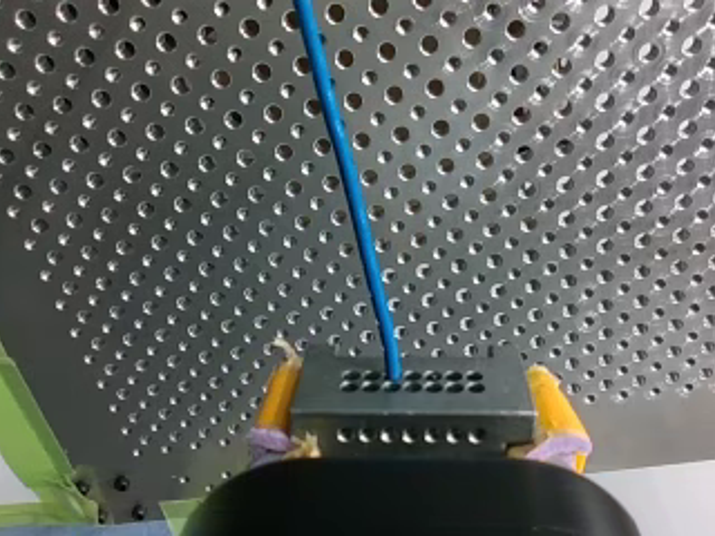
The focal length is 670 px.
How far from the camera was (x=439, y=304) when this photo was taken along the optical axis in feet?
1.27

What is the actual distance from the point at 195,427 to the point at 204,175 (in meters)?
0.18

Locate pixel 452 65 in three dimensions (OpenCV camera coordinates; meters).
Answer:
(0.045, -0.097, 0.322)

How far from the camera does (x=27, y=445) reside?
1.530 feet

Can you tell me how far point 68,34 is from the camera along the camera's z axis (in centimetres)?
32.5

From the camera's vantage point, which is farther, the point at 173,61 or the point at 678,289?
the point at 678,289

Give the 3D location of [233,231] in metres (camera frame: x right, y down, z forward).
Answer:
(-0.068, -0.020, 0.377)

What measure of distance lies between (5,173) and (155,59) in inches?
4.14

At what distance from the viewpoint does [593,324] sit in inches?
15.31

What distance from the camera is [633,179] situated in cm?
34.1

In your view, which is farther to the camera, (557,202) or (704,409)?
(704,409)

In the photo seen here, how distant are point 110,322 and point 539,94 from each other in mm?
274

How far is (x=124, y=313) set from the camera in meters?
0.41

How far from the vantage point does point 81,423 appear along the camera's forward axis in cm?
45.2

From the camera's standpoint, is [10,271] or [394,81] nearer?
[394,81]

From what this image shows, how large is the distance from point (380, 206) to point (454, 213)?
40mm

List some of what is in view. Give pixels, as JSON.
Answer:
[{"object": "connector", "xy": [412, 389]}]

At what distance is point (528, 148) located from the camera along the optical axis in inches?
13.50
